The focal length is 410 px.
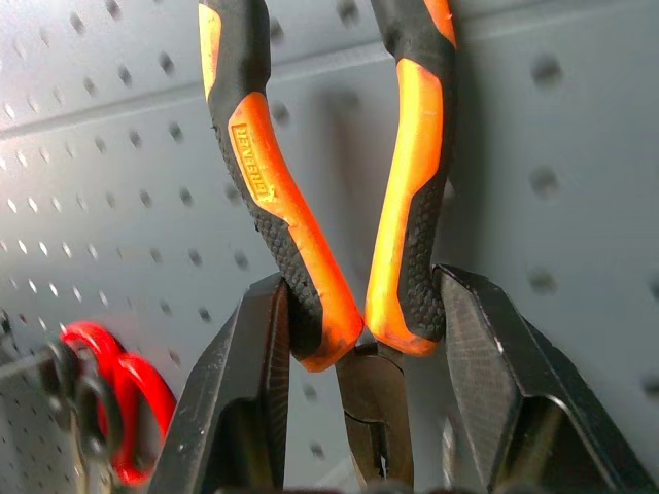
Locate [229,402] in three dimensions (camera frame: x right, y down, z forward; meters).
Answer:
(-0.015, 0.024, 0.061)

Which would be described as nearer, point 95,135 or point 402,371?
point 402,371

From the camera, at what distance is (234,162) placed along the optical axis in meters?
0.086

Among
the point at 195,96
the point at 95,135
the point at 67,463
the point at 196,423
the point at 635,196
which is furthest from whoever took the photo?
the point at 67,463

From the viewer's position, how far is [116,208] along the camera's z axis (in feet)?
0.574

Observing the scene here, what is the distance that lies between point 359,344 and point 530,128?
2.47 inches

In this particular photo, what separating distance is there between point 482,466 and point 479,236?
0.166ft

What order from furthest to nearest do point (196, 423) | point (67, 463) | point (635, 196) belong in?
1. point (67, 463)
2. point (635, 196)
3. point (196, 423)

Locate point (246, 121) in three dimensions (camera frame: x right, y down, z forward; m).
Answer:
(-0.016, -0.026, 0.084)

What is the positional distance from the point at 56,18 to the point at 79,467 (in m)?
0.215

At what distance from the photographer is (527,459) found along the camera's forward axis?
0.212 feet

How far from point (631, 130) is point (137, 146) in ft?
0.518

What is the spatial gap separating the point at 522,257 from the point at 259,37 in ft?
0.257

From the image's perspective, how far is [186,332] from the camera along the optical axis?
17.2cm

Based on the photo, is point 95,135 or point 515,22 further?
point 95,135

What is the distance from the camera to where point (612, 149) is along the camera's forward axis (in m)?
0.086

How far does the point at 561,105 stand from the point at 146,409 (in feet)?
0.685

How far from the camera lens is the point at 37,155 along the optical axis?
0.650 ft

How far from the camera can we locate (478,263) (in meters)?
0.100

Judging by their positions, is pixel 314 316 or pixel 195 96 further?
pixel 195 96

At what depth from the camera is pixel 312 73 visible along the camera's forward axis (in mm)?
115

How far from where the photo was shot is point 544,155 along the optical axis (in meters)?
0.091

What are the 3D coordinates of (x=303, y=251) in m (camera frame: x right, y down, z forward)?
(-0.005, 0.001, 0.085)
